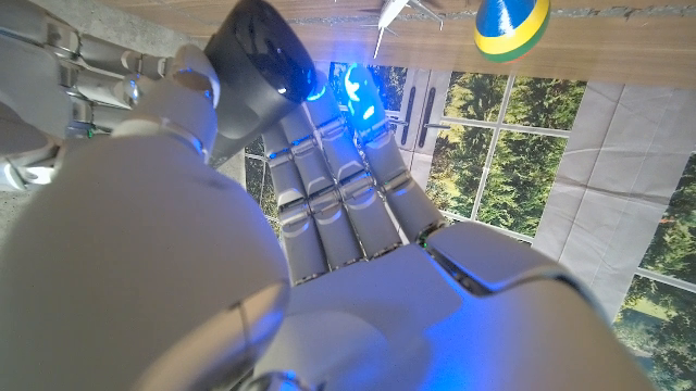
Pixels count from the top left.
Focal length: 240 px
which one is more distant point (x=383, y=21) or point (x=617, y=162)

point (x=617, y=162)

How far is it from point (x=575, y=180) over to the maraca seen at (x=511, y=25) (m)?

0.397 m

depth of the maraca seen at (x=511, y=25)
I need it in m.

0.196 m

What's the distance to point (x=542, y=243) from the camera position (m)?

0.484 m

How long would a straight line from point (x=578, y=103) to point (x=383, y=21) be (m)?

0.398 m

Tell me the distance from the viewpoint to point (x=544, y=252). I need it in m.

0.484 m

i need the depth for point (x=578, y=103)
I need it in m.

0.432 m

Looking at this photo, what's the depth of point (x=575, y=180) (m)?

0.447 m

